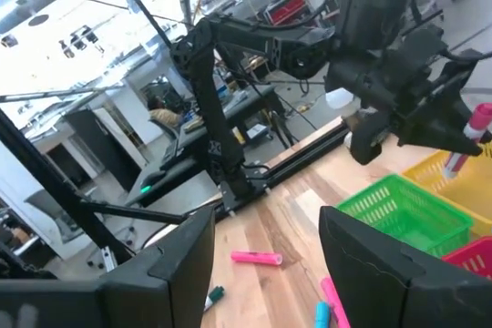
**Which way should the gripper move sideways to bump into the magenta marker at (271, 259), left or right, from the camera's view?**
right

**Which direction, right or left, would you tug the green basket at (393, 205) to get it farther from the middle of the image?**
right

